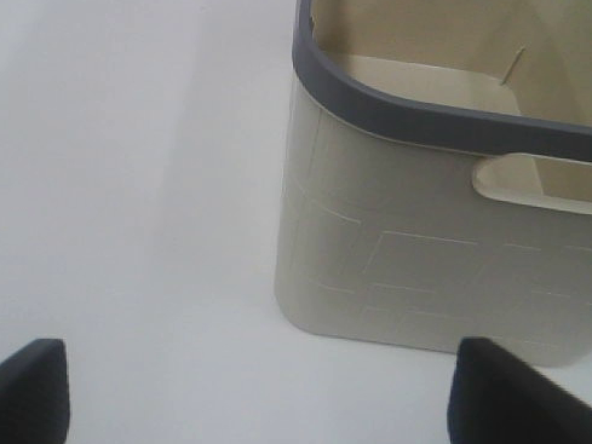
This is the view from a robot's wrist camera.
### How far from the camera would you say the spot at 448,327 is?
Approx. 0.368 metres.

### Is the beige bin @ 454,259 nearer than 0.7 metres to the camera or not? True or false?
True.

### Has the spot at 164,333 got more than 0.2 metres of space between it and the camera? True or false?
True.

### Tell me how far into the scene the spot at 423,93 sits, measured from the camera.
Approx. 0.568 metres.

